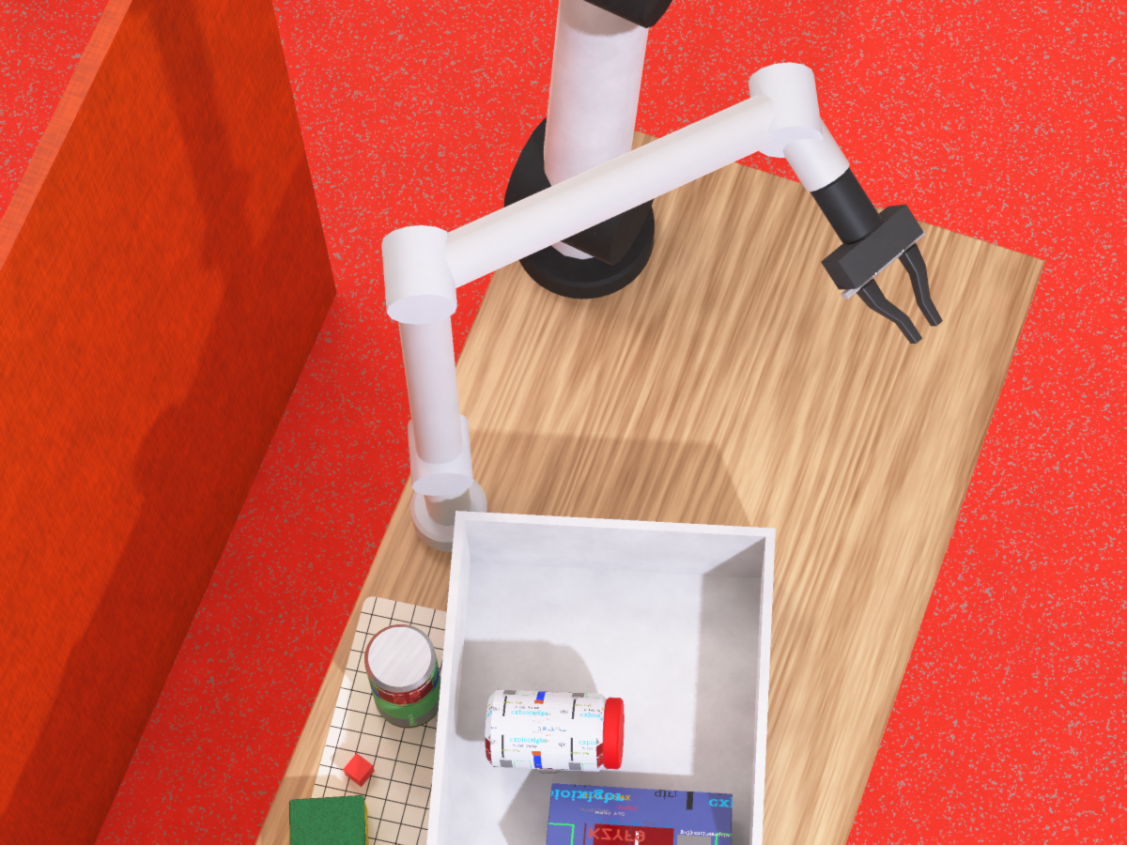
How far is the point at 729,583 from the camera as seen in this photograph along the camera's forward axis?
2.893 metres

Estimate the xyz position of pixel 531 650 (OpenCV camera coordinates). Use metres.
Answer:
(-0.031, 0.219, 2.872)

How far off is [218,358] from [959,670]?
0.971 m

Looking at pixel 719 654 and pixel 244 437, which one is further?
pixel 244 437

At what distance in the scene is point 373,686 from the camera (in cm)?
276.5

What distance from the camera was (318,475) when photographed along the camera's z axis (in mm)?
3722

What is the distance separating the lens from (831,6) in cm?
396.1

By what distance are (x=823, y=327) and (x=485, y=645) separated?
47.5 centimetres

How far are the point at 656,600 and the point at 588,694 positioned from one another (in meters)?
0.163

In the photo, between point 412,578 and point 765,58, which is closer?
point 412,578

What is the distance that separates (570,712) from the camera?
2739 millimetres

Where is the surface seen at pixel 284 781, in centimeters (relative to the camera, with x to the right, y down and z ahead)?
(-26.5, 34.1, 283.2)

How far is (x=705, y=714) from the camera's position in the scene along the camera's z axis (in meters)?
2.843

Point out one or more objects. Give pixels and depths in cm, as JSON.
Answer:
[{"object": "block", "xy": [359, 770], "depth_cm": 281.2}, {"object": "can", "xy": [403, 675], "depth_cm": 274.0}]

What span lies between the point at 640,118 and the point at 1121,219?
0.634 metres

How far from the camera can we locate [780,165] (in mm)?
3872

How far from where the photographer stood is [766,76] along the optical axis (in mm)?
2545

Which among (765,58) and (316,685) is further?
(765,58)
